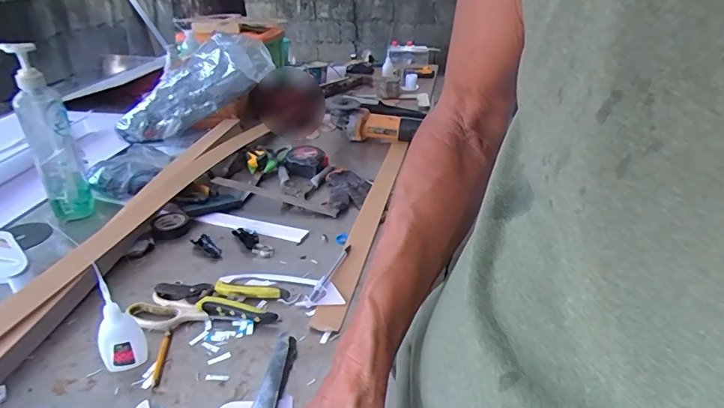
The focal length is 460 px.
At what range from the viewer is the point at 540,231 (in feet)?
0.820

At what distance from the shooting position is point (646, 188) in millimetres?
176

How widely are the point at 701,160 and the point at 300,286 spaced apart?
522mm

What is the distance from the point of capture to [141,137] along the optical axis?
1.079 metres

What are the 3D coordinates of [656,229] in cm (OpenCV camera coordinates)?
(11.3, 1.0, 17.6)

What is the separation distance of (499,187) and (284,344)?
0.327 m

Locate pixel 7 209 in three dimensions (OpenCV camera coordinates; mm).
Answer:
(-651, 10, 836)

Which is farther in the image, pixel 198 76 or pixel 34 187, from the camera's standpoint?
pixel 198 76

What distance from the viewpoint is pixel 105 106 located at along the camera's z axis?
4.384 ft

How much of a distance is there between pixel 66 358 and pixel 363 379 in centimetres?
40.4

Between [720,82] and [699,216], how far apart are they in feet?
0.152

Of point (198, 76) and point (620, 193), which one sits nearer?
point (620, 193)

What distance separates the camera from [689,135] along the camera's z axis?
160 millimetres

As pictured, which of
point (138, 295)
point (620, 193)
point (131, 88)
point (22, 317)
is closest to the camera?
point (620, 193)

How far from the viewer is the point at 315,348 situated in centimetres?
53.1

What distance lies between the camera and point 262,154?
0.962m

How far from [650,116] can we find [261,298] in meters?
0.522

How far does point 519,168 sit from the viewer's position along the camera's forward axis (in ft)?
0.977

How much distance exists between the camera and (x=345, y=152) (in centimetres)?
111.0

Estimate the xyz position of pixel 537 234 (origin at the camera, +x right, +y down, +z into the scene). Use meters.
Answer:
(0.097, 0.017, 0.251)

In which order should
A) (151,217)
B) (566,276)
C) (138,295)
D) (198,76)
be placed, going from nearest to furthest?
(566,276) → (138,295) → (151,217) → (198,76)

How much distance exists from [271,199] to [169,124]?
0.392 metres

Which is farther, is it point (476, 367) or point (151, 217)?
point (151, 217)
